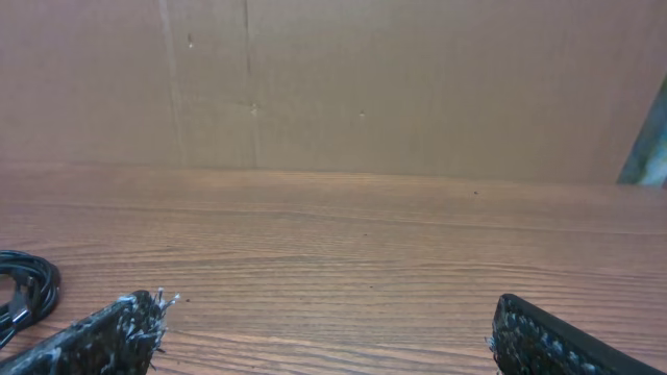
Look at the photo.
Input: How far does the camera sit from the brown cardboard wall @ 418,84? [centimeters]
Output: 55.9cm
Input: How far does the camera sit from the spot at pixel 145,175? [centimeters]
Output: 60.9cm
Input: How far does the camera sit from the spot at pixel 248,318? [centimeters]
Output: 32.0cm
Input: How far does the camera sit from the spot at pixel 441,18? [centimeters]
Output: 51.5cm
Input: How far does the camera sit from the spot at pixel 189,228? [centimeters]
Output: 45.5cm
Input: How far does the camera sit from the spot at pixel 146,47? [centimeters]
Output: 56.4cm
